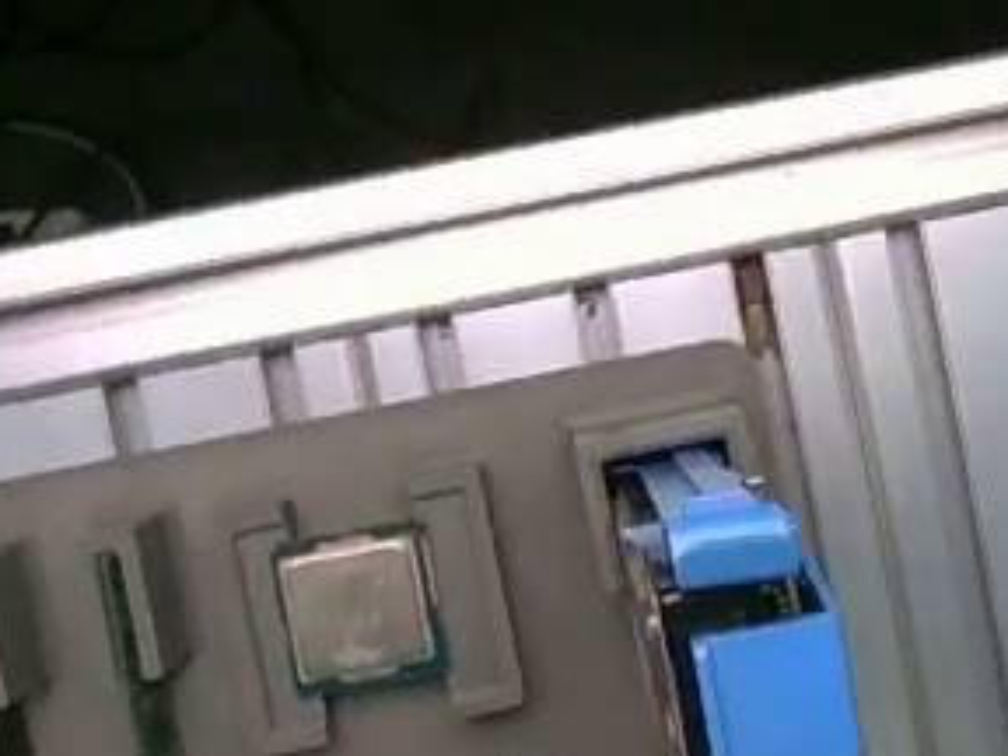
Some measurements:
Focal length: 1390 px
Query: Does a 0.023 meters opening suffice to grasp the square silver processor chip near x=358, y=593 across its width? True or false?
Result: false
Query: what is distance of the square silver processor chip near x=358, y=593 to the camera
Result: 326 millimeters
